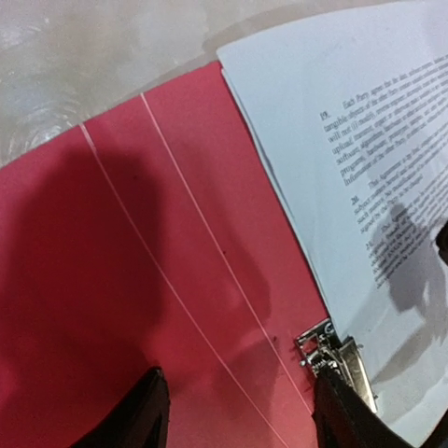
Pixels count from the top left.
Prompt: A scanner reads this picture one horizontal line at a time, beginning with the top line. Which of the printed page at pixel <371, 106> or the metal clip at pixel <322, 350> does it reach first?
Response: the printed page

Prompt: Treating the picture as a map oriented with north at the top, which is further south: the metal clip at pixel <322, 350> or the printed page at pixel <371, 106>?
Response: the metal clip

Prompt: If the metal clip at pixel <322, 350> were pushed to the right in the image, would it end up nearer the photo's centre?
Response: no

